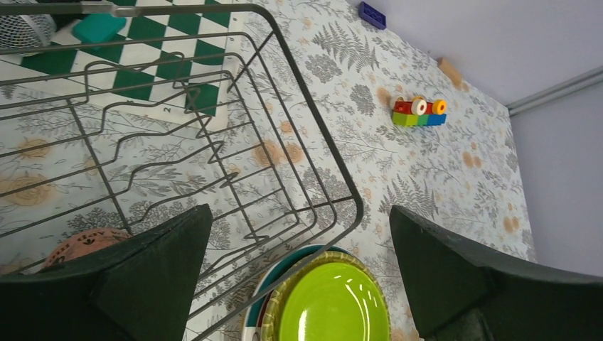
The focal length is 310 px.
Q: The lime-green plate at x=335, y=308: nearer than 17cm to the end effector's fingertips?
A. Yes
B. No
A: B
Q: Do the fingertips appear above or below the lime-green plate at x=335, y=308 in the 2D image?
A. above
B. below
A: A
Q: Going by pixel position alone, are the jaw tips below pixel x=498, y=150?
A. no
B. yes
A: B
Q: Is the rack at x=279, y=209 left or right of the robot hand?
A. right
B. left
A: B
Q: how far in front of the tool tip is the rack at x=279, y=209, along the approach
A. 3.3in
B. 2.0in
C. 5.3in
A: C
